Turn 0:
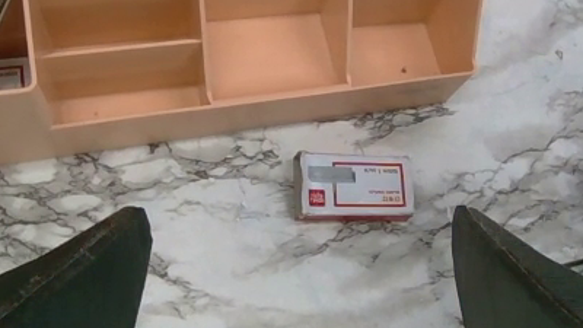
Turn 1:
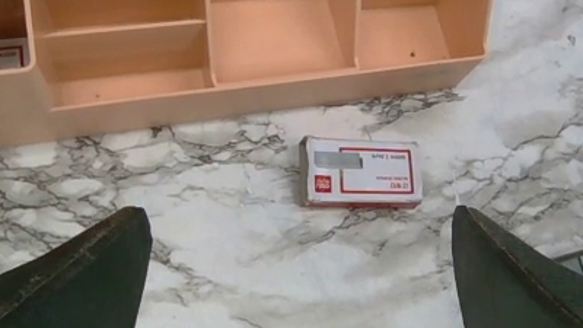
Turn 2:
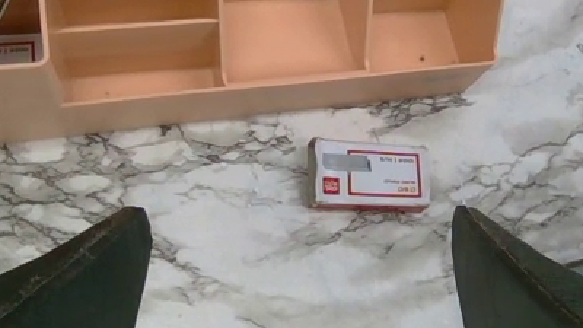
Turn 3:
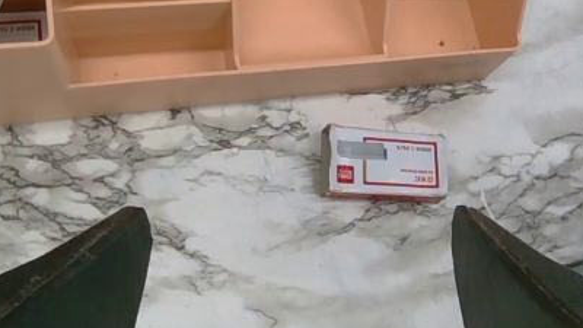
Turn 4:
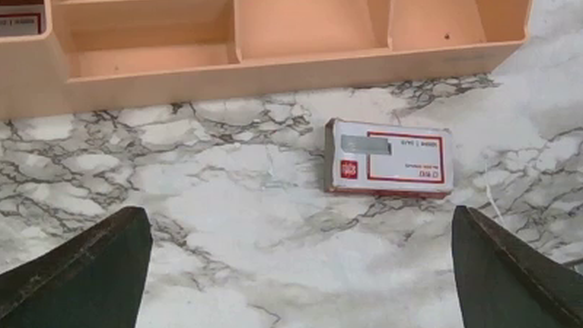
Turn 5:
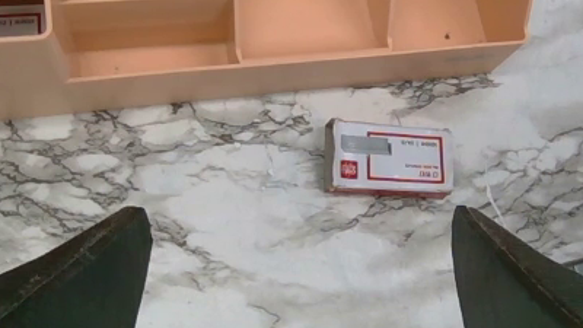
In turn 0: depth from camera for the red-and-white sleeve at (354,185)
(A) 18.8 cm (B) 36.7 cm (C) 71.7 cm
(B)
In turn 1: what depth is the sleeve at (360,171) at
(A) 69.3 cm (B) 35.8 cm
(B)
